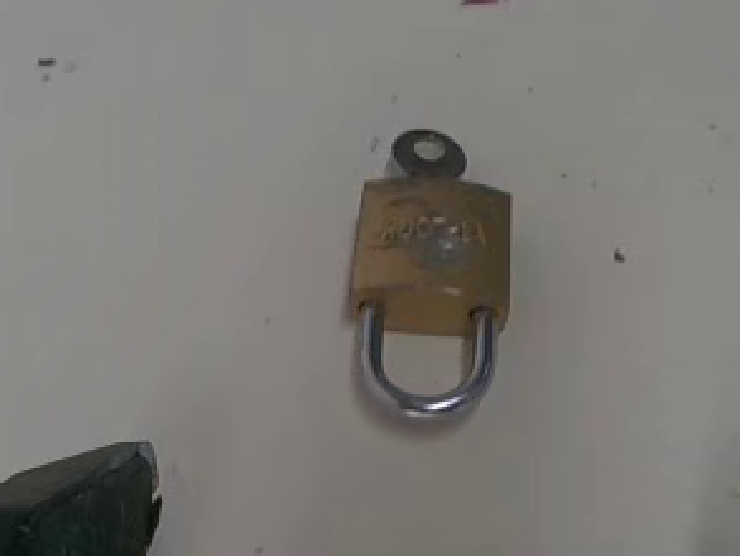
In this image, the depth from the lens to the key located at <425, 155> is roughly 169 millimetres.
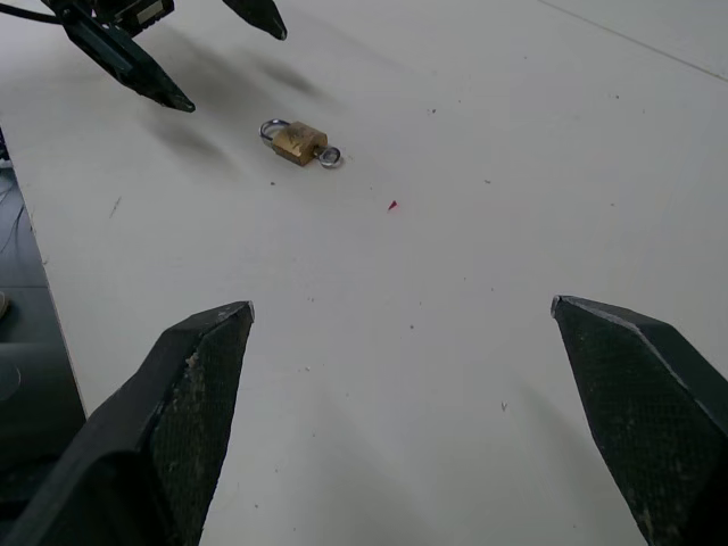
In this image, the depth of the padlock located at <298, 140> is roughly 250 millimetres.
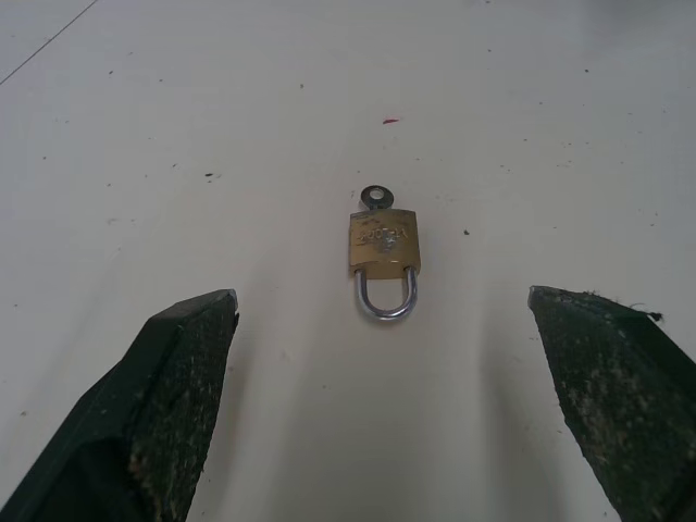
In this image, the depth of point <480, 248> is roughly 151 millimetres.
